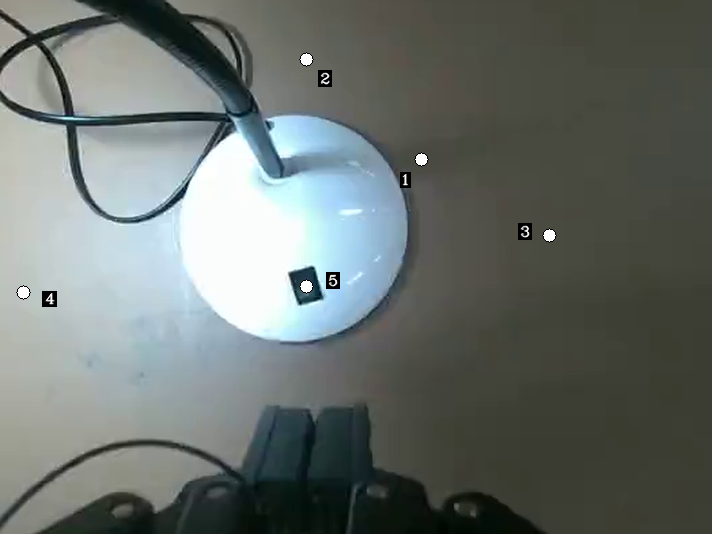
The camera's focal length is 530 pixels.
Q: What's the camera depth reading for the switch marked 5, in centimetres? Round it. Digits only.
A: 31
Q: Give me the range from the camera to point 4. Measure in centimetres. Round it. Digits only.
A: 33
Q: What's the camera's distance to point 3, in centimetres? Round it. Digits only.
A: 33
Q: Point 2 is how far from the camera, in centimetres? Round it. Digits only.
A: 34
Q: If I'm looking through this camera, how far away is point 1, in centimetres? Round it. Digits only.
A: 33
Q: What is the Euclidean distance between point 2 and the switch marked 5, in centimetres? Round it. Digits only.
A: 15
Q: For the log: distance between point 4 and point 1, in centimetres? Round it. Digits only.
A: 27
